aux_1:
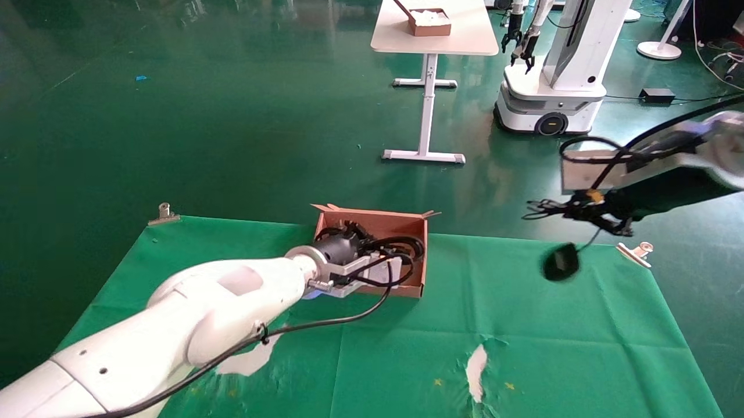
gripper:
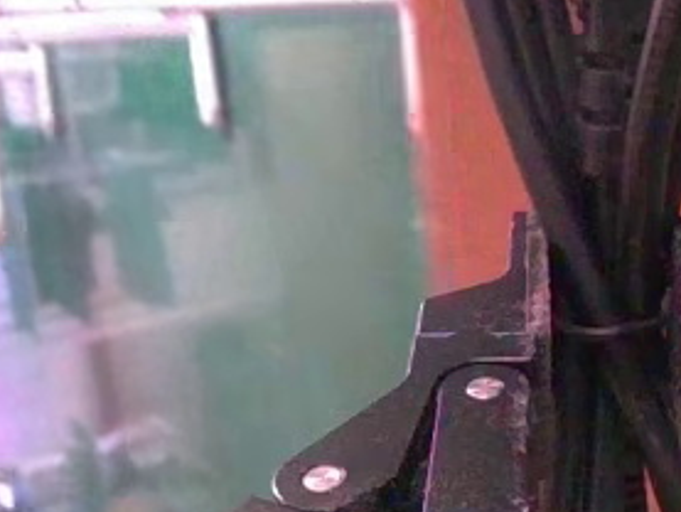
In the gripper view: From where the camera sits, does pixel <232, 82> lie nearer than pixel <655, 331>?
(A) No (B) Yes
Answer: A
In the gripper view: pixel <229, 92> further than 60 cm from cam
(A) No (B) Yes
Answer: A
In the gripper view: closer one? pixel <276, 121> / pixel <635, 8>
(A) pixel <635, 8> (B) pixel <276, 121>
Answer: A
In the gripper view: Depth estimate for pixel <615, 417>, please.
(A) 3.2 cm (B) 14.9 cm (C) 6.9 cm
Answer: B
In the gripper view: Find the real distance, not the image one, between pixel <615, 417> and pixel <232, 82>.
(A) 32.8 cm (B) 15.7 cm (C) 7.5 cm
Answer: A
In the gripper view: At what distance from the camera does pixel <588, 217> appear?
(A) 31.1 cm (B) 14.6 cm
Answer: B
